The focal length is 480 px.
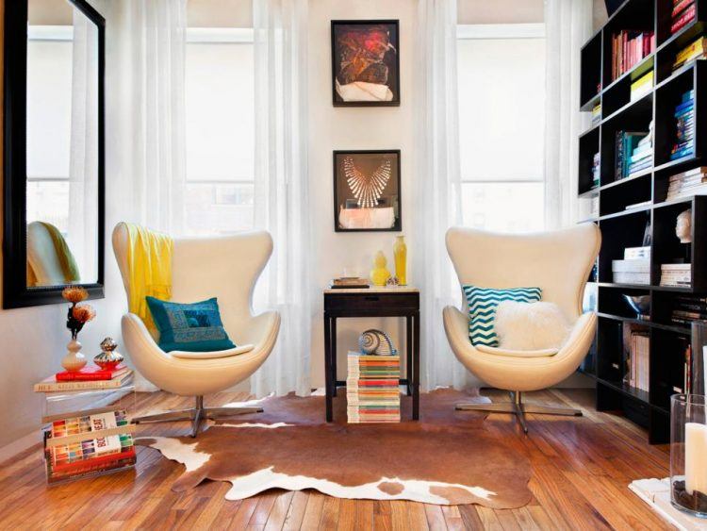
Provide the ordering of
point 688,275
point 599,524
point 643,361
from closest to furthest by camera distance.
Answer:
point 599,524 → point 688,275 → point 643,361

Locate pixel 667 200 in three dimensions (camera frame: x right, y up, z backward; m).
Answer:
(1.45, 0.30, -2.23)

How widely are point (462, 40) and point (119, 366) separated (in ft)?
10.0

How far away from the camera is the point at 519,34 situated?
3451mm

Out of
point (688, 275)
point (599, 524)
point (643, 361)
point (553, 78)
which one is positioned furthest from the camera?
point (553, 78)

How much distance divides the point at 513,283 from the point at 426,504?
5.14ft

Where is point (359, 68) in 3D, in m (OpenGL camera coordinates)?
(0.04, 1.38, -3.39)

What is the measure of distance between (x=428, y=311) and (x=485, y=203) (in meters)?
0.88

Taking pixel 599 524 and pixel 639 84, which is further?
pixel 639 84

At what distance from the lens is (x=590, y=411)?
2.85m

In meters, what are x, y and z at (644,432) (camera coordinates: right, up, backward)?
(1.48, -0.85, -2.45)

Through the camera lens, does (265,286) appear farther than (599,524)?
Yes

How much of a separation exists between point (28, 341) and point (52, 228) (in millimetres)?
620

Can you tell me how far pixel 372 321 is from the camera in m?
3.46

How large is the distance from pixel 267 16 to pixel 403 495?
3.03 metres

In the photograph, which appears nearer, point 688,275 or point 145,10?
point 688,275

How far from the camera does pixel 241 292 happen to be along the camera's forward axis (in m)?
2.93

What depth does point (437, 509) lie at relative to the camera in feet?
5.57

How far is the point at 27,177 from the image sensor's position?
2406mm

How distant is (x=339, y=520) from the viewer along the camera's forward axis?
1.63m

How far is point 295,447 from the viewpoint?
2.26 m

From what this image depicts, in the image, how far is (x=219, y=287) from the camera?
2.91 metres

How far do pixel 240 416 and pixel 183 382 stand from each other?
595mm
